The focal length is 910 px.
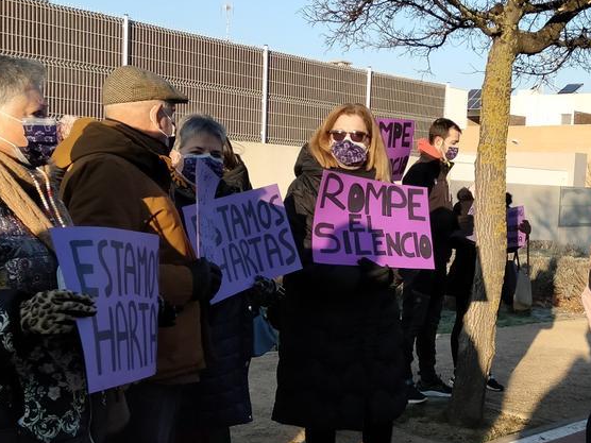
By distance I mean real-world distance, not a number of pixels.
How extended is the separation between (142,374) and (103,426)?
8.4 inches

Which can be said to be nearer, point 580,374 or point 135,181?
point 135,181

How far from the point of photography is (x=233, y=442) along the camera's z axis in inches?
248

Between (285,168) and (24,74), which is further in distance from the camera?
(285,168)

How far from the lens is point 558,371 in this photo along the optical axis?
357 inches

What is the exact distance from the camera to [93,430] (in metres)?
2.84

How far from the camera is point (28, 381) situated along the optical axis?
8.42 ft

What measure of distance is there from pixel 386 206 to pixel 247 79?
22.8 metres

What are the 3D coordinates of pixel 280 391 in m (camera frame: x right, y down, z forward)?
(-0.08, 0.86, 4.57)

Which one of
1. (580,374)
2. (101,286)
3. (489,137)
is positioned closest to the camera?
(101,286)

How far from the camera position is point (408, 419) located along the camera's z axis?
6921 millimetres

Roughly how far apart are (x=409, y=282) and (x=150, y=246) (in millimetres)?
3733

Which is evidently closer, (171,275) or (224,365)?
(171,275)

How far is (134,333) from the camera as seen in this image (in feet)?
9.38

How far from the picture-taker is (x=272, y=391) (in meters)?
7.83

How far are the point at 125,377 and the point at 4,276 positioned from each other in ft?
1.53

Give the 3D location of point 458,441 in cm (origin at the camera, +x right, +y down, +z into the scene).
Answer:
(117, 159, 640)

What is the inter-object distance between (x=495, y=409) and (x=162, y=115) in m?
4.84

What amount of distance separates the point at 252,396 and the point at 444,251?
6.80 feet

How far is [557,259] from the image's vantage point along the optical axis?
49.6 feet

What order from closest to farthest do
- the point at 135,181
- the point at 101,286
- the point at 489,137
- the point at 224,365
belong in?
the point at 101,286 → the point at 135,181 → the point at 224,365 → the point at 489,137

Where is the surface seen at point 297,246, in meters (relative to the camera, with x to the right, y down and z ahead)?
(0.01, 0.13, 4.51)

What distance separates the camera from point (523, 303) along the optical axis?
12981 millimetres
